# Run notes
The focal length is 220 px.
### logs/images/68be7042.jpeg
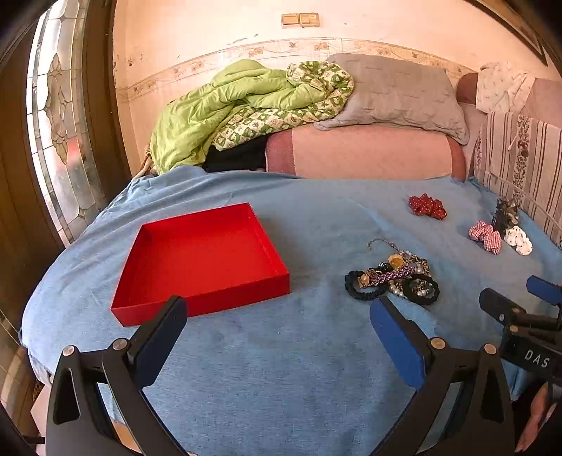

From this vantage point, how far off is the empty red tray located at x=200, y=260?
approximately 13.3 inches
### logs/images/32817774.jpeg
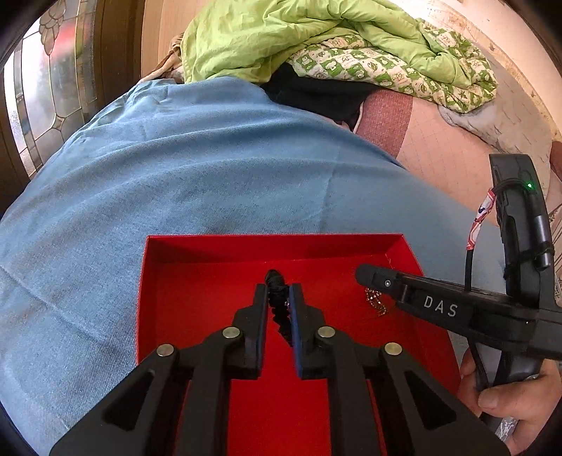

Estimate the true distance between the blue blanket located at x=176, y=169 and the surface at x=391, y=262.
approximately 10.1 inches
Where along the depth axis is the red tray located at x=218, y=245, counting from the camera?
approximately 6.1 inches
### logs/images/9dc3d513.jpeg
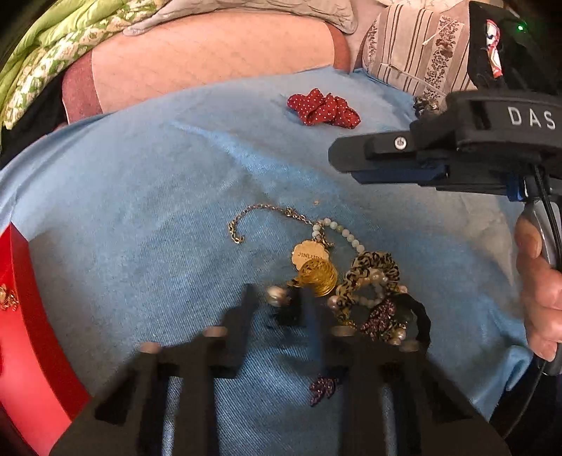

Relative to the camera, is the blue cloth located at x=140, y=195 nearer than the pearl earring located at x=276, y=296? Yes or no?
no
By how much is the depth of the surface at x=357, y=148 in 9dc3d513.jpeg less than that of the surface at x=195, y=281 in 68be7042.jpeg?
8.0 inches
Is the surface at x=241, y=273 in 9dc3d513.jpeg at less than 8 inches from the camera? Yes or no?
yes
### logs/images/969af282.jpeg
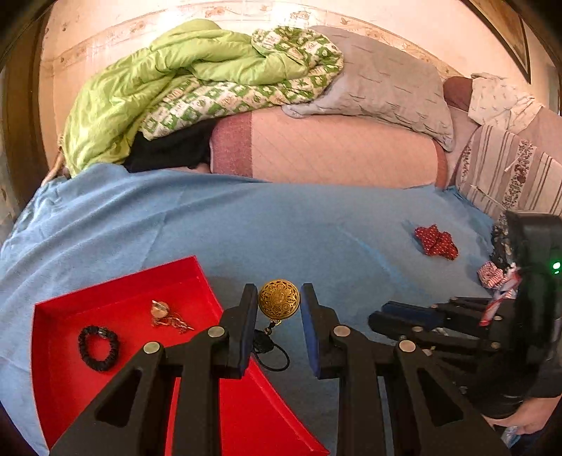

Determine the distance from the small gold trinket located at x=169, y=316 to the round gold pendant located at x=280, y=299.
approximately 5.9 inches
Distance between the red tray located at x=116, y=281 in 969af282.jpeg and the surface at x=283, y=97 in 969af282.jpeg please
approximately 20.2 inches
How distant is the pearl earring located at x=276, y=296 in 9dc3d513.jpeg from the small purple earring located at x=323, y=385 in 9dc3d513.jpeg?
approximately 2.3 inches
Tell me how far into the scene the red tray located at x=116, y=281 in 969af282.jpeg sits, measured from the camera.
approximately 7.2 inches
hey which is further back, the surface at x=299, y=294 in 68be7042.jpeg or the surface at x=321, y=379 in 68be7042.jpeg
the surface at x=299, y=294 in 68be7042.jpeg
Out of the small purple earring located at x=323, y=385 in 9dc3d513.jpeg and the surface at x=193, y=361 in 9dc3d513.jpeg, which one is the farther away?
the small purple earring located at x=323, y=385 in 9dc3d513.jpeg
